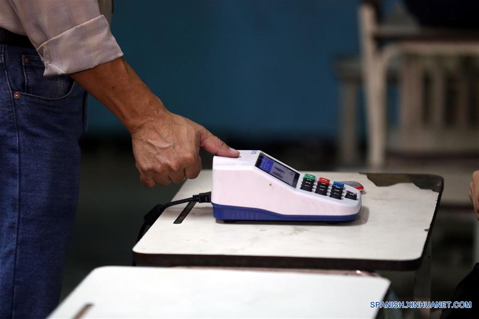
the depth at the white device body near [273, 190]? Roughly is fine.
5 feet
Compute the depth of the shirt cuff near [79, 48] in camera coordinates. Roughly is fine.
6 feet
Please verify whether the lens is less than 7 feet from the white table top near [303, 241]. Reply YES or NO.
YES
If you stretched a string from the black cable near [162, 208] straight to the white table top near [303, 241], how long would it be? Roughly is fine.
1 foot
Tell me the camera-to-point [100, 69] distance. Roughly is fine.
6 feet
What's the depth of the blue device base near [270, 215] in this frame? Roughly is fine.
5 feet
